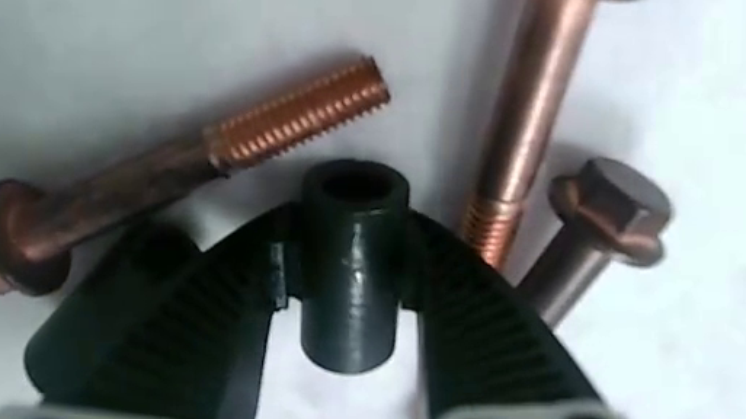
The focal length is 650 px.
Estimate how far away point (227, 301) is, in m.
0.099
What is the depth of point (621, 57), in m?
0.106
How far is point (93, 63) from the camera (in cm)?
10.5
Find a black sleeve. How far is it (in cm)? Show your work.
Pixel: (351, 297)
Edges: (354, 160), (354, 373)
Apparent size = 373 - 160 = 213 px
True size ≈ 3.9 cm
Distance = focal length × true size / apparent size = 650 × 3.9 / 213 = 11.9 cm
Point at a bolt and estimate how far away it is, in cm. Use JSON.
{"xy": [172, 166], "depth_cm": 10.5}
